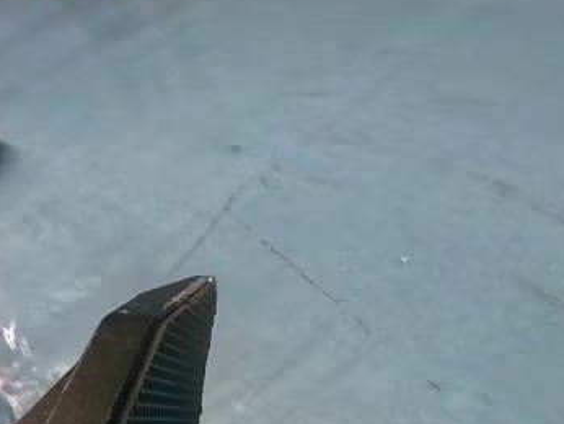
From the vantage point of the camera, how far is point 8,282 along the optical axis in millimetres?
316

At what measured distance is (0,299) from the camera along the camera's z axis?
30.7cm

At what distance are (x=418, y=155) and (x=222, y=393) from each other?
15.3 cm

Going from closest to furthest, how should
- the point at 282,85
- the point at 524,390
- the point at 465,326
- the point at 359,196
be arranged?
the point at 524,390, the point at 465,326, the point at 359,196, the point at 282,85

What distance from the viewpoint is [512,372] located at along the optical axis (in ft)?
0.648

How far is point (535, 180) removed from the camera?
0.897ft

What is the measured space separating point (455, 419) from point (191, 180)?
0.685ft

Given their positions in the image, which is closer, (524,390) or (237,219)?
(524,390)

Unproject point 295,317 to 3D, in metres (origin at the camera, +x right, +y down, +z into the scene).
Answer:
(0.006, 0.041, 0.248)

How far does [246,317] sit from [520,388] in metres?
0.110

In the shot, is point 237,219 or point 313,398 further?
point 237,219

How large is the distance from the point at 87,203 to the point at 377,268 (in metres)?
0.181

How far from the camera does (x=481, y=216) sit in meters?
0.266

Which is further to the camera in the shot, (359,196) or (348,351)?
(359,196)

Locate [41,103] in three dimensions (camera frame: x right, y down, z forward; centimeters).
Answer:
(-18.3, -8.3, 50.8)

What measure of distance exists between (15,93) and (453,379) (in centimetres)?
45.8

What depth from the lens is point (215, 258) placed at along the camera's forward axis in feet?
0.966

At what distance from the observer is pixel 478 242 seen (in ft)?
0.832

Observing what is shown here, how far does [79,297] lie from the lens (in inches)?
11.59

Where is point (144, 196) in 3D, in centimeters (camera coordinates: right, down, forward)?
(-7.4, -0.8, 35.4)

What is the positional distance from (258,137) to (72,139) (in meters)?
0.143

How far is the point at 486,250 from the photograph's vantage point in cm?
24.9

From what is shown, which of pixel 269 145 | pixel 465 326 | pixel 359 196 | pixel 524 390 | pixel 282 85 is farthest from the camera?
pixel 282 85
